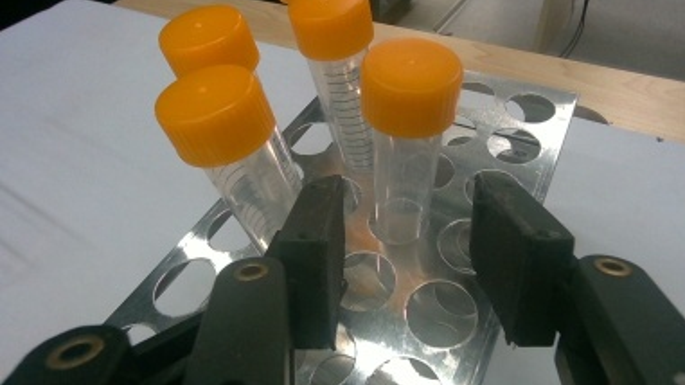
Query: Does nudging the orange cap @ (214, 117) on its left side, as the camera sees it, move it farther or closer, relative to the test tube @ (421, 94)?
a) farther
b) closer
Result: b)
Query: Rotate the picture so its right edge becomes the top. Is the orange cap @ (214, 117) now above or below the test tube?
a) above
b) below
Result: b)
